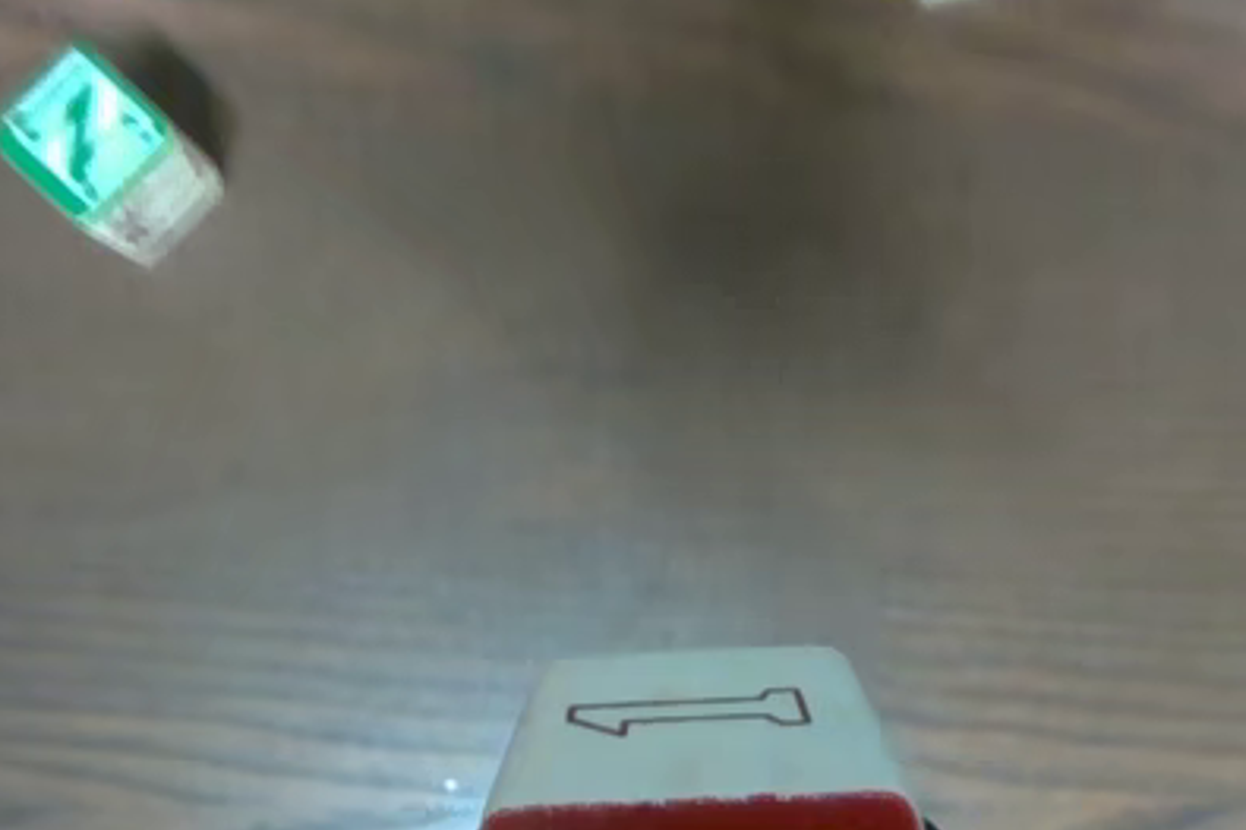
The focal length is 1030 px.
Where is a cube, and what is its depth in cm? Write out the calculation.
Position in the image: (86, 137)
Edges: (59, 206), (155, 110)
Span in the image = sqrt((155 - 59)**2 + (206 - 110)**2) = 136 px
Actual span ~ 2.9 cm
Depth = focal length * actual span / span in the image = 1030 * 2.9 / 136 = 22.0 cm
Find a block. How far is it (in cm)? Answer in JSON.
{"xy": [701, 825], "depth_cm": 6.7}
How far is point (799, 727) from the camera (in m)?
0.079
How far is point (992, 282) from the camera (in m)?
0.263
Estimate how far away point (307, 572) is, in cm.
25.1
